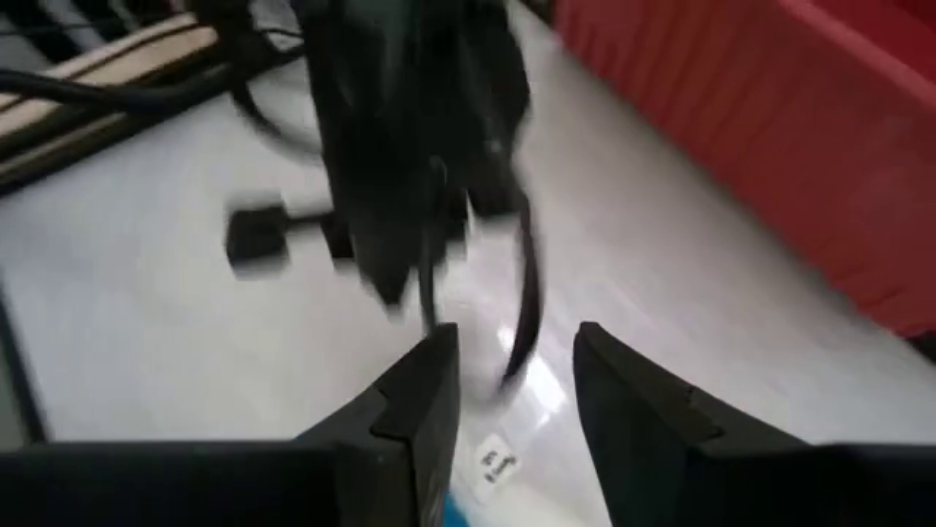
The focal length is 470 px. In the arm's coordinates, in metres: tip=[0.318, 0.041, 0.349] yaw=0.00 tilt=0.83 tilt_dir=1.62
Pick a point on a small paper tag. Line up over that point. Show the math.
Small paper tag: at (495, 458)
Where the gripper would land: (499, 463)
Error right in the picture: about -0.005 m
Error up in the picture: about 0.004 m
Picture right, in the arm's axes = (cos(yaw), sin(yaw)) = (cos(0.00), sin(0.00)) = (1.000, 0.000)
Picture up, in the arm's axes = (-sin(yaw), cos(yaw)) = (0.000, 1.000)
Move = error right * picture right + error up * picture up = -0.005 * (1.000, 0.000) + 0.004 * (0.000, 1.000) = (-0.005, 0.004) m
New position = tip + move = (0.318, 0.041) + (-0.005, 0.004) = (0.313, 0.045) m
Length of the move = sqrt((-0.005)^2 + 0.004^2) = 0.006 m
Lined up before moving (within 0.02 m)? 0.006 < 0.02, so yes
